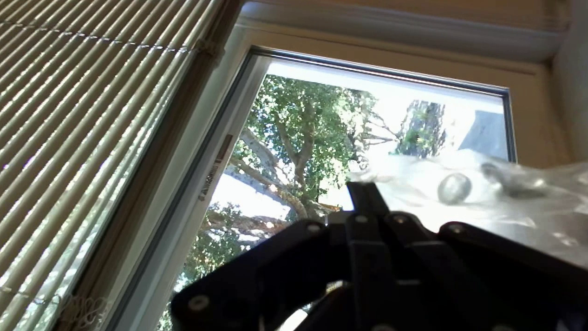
Pick the nearer of pixel (136,242) and pixel (252,95).

Pixel (136,242)

Distance, pixel (136,242) to pixel (220,91)? I need it in centimeters.

About 21.9 centimetres

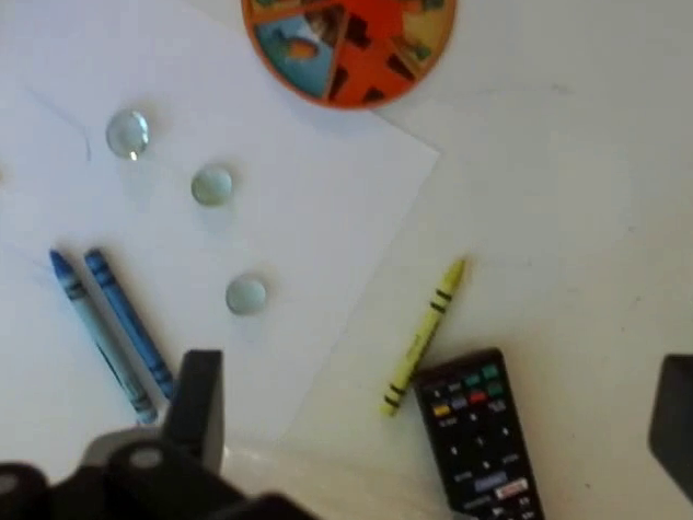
Distance, the round spinner disc at (350,1) to the yellow crayon at (427,336)? I need it in centimeters.

About 16.0 centimetres

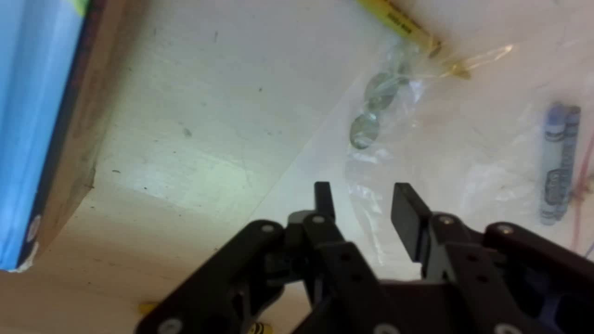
Distance, the yellow crayon at (401,25) to pixel (464,48)? I need it in centimeters.

About 3.6 centimetres

